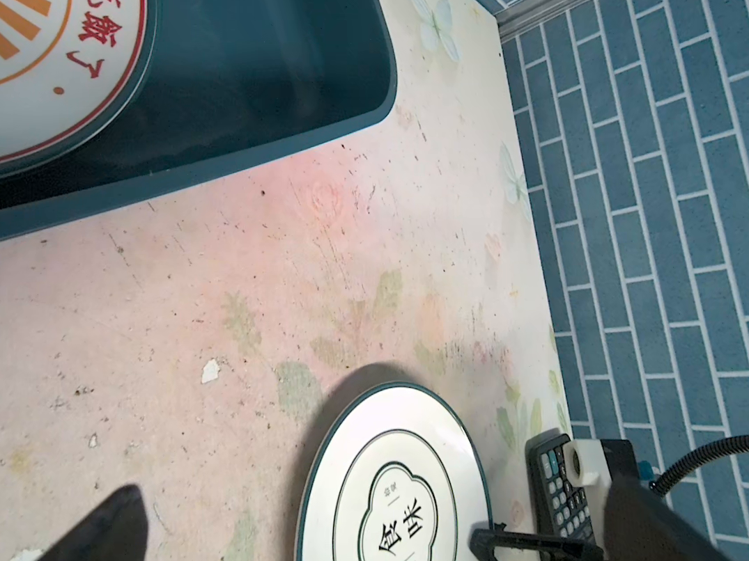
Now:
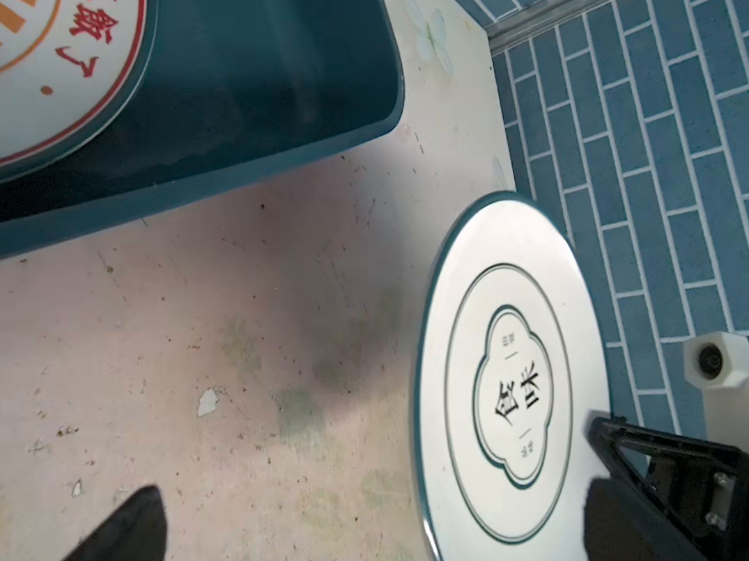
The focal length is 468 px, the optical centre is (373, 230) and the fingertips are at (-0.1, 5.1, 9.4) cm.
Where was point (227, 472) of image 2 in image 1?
[229, 434]
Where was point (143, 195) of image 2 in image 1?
[142, 182]
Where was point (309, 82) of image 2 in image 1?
[308, 75]
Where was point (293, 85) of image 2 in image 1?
[292, 78]
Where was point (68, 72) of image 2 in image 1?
[77, 73]
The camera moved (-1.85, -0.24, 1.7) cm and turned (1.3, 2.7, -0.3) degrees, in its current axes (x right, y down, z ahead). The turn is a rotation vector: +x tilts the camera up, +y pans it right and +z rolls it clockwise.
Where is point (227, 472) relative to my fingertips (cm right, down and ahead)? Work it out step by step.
Match in image 1: (229, 434)
Lens distortion: small
Without the rotation = (229, 434) rotated by (-1.3, -2.7, 0.3) degrees = (202, 449)
Parallax in x = 202 - 227 = -25 px
Pixels from centre = 202 - 373 = -171 px
Depth = (focal length × move right - pixels from centre × move ahead) / parallax = (468 × (-1.85) - (-171) × 1.7) / (-25) = (-865.8 - (-290.7)) / (-25) = -575.1 / (-25) = 23.0 cm
Right of the camera ≈ -7.2 cm
Down from the camera ≈ 11.0 cm
From the fingertips = (right, down, depth) - fingertips = (-7.2, 11.0, 23.0) - (-0.1, 5.1, 9.4) = (-7.1, 5.9, 13.6) cm
Between the fingers? no
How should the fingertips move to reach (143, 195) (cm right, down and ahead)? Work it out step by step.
Match in image 1: (142, 182)
Lens distortion: small
Without the rotation = (142, 182) rotated by (-1.3, -2.7, 0.3) degrees = (115, 190)
Parallax in x = 115 - 143 = -28 px
Pixels from centre = 115 - 373 = -258 px
Depth = (focal length × move right - pixels from centre × move ahead) / parallax = (468 × (-1.85) - (-258) × 1.7) / (-28) = (-865.8 - (-438.6)) / (-28) = -427.2 / (-28) = 15.3 cm
Right of the camera = (x - centre x) × depth / focal length = (143 - 373) × 15.3 / 468 = -7.5 cm
Down from the camera = (y - centre y) × depth / focal length = (195 - 230) × 15.3 / 468 = -1.1 cm
From the fingertips = (right, down, depth) - fingertips = (-7.5, -1.1, 15.3) - (-0.1, 5.1, 9.4) = (-7.4, -6.2, 5.9) cm
Between the fingers? no
